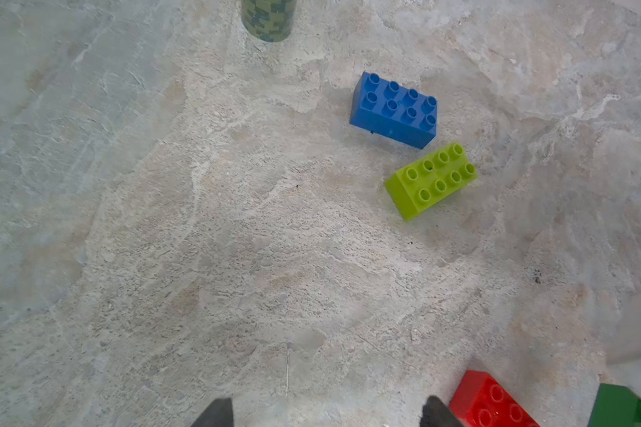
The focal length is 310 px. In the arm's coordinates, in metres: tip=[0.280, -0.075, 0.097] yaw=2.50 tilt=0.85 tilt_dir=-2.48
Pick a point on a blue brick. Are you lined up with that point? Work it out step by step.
Blue brick: pixel (391, 110)
Where the gripper would land if lowered straight down: (281, 381)
Gap right in the image ≈ 0.065 m
Gap up in the image ≈ 0.164 m
Image right, in the arm's axes = (cos(yaw), sin(yaw)) = (cos(2.50), sin(2.50)) = (-0.801, 0.598)
Image up, in the arm's axes = (-sin(yaw), cos(yaw)) = (-0.598, -0.801)
Move = gap right × image right + gap up × image up = 0.065 × (-0.801, 0.598) + 0.164 × (-0.598, -0.801) = (-0.150, -0.092) m
Goal = tip + move = (0.280, -0.075) + (-0.150, -0.092) = (0.130, -0.167) m
Distance to move = √((-0.150)² + (-0.092)²) = 0.176 m
Lined up (within 0.02 m)? 0.176 ≥ 0.02, so no
